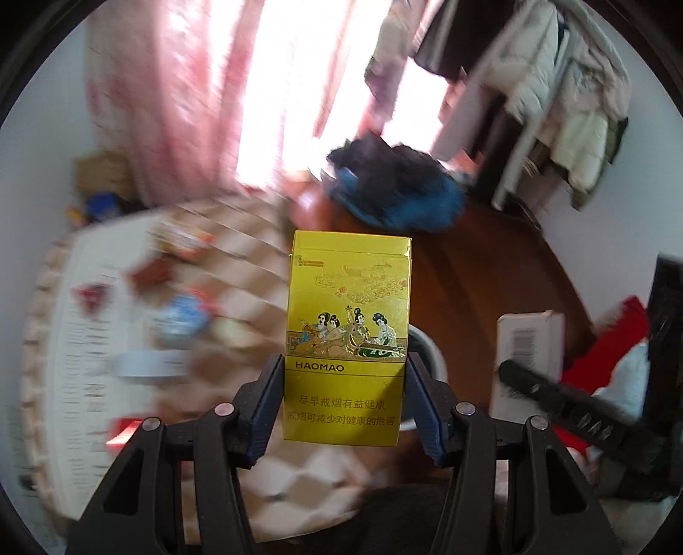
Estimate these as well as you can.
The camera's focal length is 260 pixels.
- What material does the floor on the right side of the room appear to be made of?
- Reddish-brown wood
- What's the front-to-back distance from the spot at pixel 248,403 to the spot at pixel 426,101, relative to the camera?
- 92.5 centimeters
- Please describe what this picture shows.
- A dark two-jawed gripper is positioned around a yellow box with illustrated figures, in a blurred room with pink curtains, hanging clothes and various items on a patterned surface.
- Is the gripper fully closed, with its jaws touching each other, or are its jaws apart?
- Its jaws are apart
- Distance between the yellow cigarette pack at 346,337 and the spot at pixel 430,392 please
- 4.2 centimeters
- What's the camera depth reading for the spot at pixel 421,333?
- 59.8 centimeters
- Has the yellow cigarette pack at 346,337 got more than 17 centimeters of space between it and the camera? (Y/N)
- N
